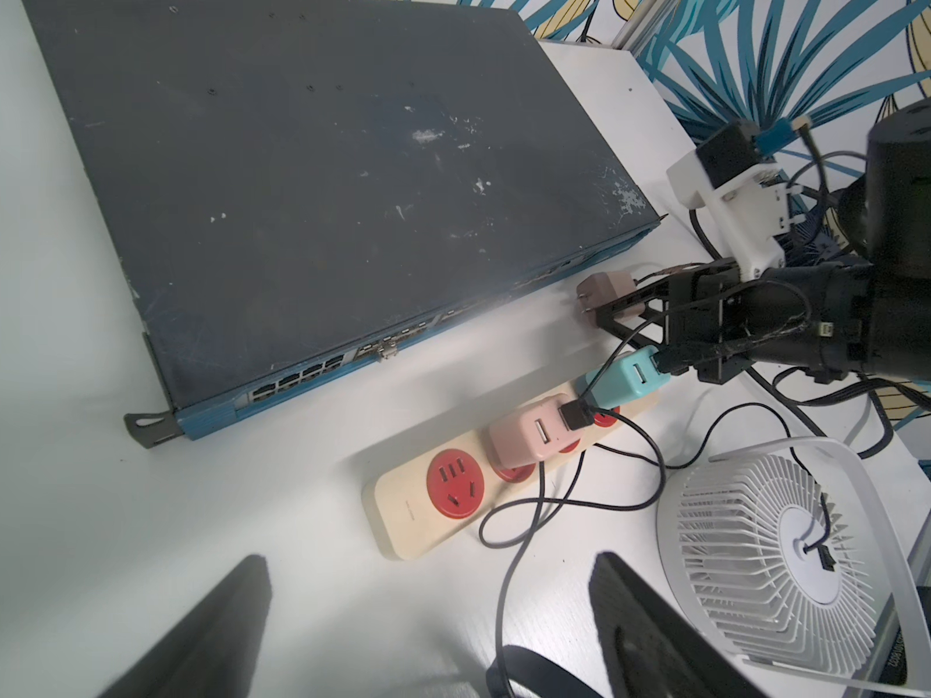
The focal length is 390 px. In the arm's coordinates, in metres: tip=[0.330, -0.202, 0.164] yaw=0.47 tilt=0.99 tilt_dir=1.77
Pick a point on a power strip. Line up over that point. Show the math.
Power strip: at (412, 527)
Where the gripper would land: (328, 562)
Error right in the image ≈ 0.039 m
Error up in the image ≈ 0.016 m
Image right, in the arm's axes = (cos(yaw), sin(yaw)) = (cos(0.47), sin(0.47)) = (0.892, 0.453)
Image up, in the arm's axes = (-sin(yaw), cos(yaw)) = (-0.453, 0.892)
Move = error right × image right + error up × image up = 0.039 × (0.892, 0.453) + 0.016 × (-0.453, 0.892) = (0.028, 0.032) m
Target = tip + move = (0.330, -0.202) + (0.028, 0.032) = (0.358, -0.170) m
Length of the move = √(0.028² + 0.032²) = 0.043 m
Lined up to begin with (within 0.02 m)? 0.043 ≥ 0.02, so no
